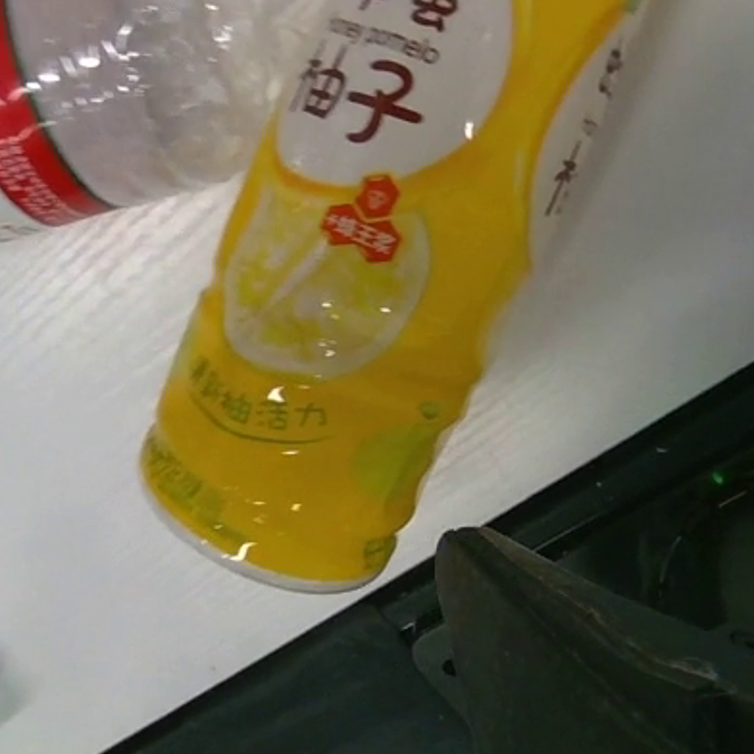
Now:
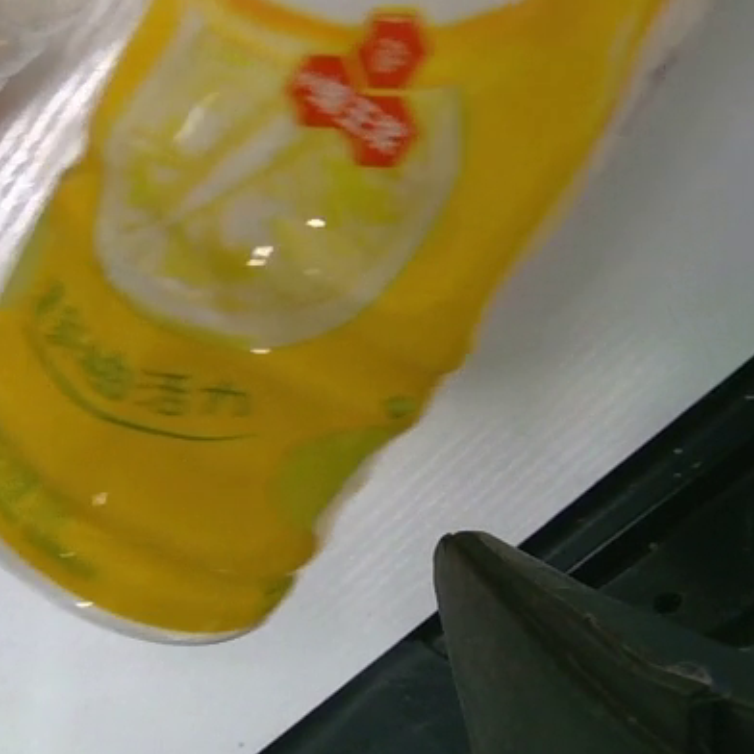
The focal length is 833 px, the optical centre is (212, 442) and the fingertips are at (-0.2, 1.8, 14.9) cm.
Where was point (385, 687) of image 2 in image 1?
[337, 643]
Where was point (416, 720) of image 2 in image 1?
[356, 678]
